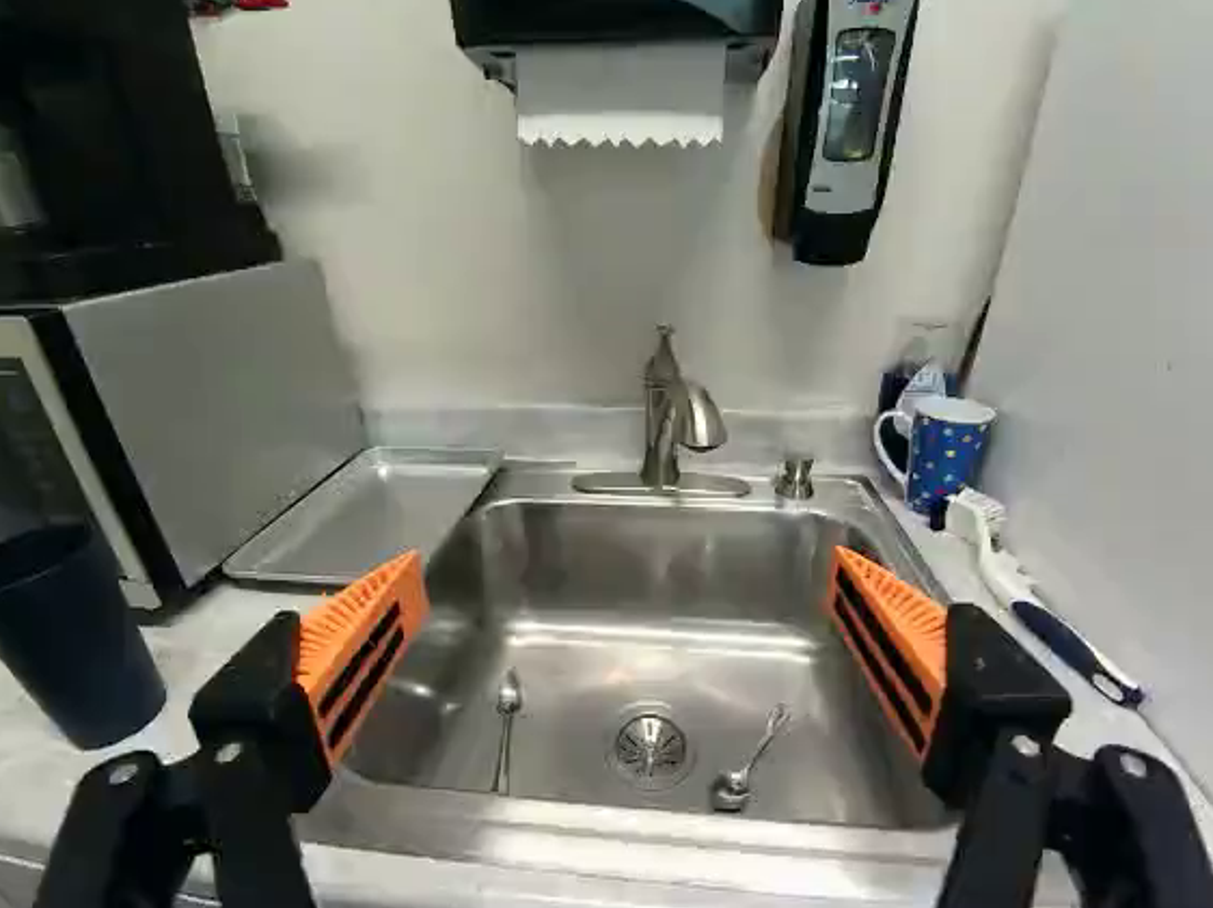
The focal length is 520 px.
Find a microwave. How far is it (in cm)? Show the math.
Pixel: (162, 415)
Opposite edges: (111, 297), (151, 607)
Span in pixels = √((151 − 111)² + (607 − 297)²) = 313 px
True span ≈ 29.7 cm
Distance from the camera = focal length × true span / span in pixels = 520 × 29.7 / 313 = 49.3 cm
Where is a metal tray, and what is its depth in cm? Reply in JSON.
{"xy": [398, 499], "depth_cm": 75.1}
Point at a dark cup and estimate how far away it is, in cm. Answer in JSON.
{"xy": [44, 598], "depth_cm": 34.5}
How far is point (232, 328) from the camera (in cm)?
57.5
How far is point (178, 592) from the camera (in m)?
0.526
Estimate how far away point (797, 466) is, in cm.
72.6
